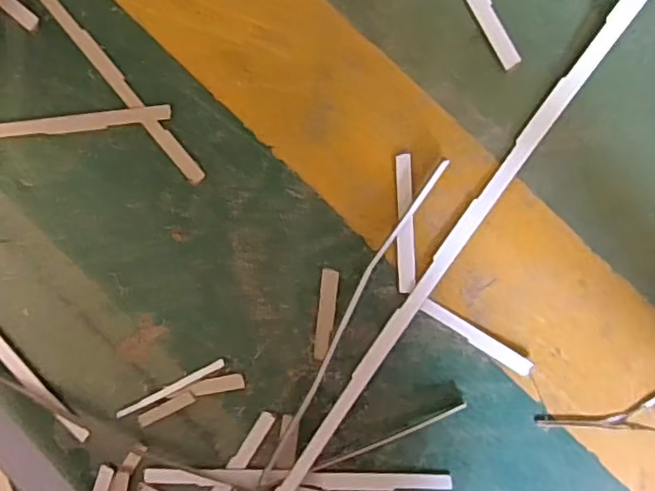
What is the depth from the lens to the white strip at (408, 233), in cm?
41.7
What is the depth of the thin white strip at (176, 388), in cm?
45.4
